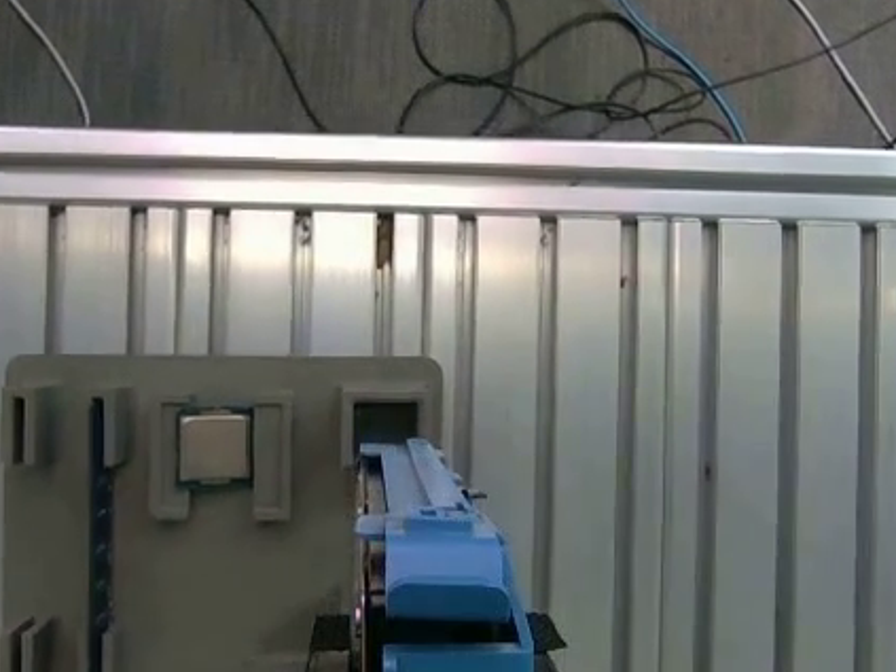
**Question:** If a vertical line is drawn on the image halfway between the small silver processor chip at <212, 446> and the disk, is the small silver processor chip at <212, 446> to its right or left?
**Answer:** left

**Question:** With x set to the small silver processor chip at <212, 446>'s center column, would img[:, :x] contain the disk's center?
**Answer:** no

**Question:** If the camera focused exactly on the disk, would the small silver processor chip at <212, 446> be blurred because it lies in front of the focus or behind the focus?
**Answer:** behind the focus

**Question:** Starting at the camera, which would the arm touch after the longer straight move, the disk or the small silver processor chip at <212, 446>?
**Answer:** the small silver processor chip

